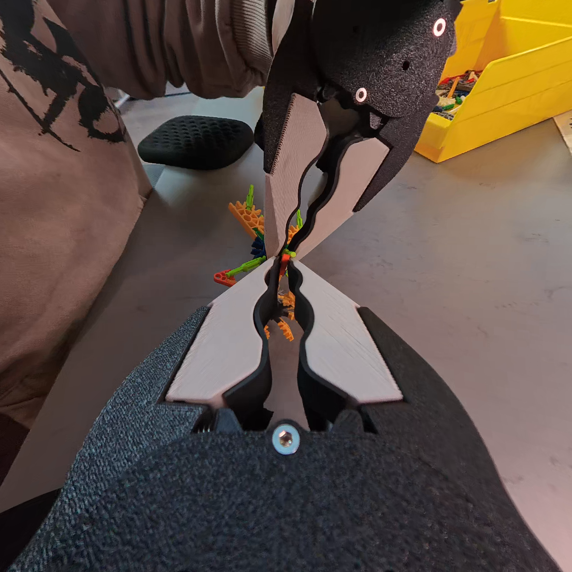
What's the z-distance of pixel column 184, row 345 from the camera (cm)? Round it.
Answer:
I'd estimate 8 centimetres.
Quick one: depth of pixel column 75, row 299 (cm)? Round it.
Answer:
About 21 centimetres.
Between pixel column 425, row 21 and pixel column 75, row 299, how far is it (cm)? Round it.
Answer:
Somewhere around 30 centimetres.
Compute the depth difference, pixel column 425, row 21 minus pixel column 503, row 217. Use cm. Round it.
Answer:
Depth difference is -14 centimetres.
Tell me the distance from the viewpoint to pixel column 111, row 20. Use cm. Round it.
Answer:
The depth is 23 centimetres.
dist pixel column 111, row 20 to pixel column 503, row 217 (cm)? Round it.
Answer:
About 43 centimetres, straight-line.
